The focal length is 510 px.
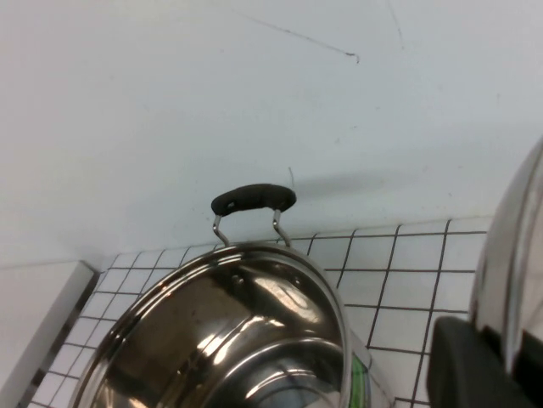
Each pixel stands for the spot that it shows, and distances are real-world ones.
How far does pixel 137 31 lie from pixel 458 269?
0.33m

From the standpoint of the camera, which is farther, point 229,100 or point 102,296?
point 102,296

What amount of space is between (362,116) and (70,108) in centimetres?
28.3

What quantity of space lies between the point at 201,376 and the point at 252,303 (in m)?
0.08

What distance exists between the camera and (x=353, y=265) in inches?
20.15

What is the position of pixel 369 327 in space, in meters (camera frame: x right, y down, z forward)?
(0.088, 0.100, 0.458)

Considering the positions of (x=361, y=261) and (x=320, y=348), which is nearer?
(x=320, y=348)

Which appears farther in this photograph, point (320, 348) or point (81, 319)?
point (81, 319)

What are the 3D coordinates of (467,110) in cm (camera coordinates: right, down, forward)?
(14.2, -7.6, 37.3)

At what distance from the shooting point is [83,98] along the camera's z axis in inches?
19.04

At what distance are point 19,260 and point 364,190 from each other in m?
0.63

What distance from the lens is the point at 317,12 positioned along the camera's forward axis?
13.46 inches

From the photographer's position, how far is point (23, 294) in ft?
2.65

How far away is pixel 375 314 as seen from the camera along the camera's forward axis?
0.46m

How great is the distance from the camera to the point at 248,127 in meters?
0.45

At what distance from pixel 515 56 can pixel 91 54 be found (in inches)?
12.81

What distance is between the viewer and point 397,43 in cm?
34.4

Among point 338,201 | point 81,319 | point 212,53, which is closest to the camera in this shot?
point 212,53

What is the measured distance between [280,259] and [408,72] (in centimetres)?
16.0

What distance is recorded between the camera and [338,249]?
1.743 feet

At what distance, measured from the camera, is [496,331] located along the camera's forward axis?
0.315 ft

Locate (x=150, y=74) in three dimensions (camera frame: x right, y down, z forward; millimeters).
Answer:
(-100, -118, 433)

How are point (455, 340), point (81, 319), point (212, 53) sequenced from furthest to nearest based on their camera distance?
point (81, 319) → point (212, 53) → point (455, 340)
